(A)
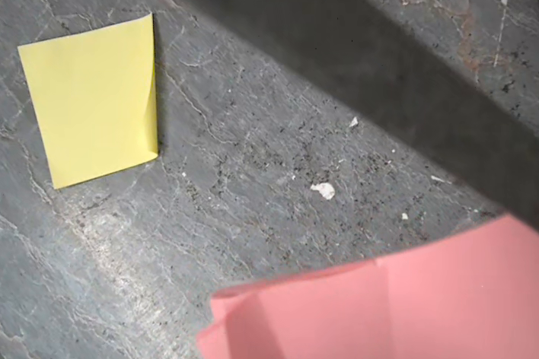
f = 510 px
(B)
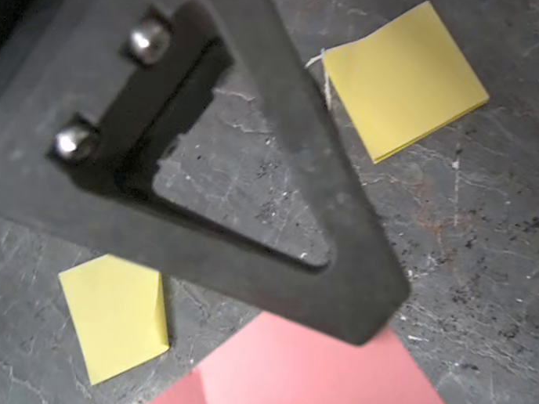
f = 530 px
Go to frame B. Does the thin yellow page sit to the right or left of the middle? right
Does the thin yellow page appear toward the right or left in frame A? left
